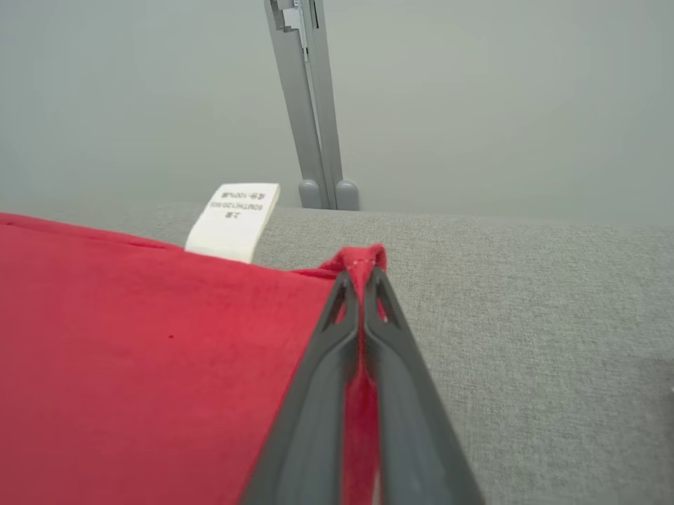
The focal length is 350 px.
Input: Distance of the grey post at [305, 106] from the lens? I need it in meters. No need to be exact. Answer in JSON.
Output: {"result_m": 0.53}
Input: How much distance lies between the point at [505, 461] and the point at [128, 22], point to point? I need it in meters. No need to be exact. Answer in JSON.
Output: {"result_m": 0.69}
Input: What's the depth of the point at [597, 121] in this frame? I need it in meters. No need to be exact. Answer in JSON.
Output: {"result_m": 0.43}
